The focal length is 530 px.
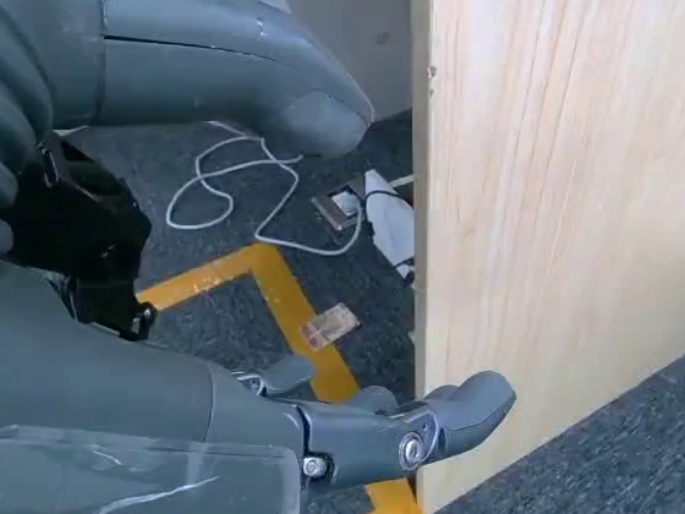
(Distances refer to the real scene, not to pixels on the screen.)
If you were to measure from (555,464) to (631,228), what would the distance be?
397mm

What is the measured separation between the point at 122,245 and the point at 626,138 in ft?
1.297

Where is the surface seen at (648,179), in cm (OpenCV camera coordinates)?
(22.2, -5.6, 36.8)

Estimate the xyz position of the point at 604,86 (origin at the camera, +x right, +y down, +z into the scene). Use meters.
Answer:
(0.145, -0.095, 0.283)

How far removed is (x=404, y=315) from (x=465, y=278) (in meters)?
0.527

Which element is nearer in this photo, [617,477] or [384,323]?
[617,477]

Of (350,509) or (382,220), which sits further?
(382,220)

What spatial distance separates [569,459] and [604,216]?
1.423 ft

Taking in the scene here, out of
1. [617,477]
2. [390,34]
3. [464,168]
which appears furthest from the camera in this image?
[390,34]

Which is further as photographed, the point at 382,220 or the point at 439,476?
the point at 382,220

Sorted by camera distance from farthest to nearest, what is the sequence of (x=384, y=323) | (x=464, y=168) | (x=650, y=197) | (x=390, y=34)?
(x=390, y=34)
(x=384, y=323)
(x=650, y=197)
(x=464, y=168)

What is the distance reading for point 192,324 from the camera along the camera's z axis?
88.2cm

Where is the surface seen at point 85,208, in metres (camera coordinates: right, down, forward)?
(-0.195, -0.037, 0.412)

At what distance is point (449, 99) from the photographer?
0.787 ft

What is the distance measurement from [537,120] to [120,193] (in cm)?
33.7

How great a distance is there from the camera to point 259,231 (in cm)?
101.8

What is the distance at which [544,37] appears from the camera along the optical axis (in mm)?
241

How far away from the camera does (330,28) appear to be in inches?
40.77

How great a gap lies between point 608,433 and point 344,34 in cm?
84.8

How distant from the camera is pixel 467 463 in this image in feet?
1.930

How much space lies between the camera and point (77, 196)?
402mm

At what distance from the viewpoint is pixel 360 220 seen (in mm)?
1012

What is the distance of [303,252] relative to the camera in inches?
38.27
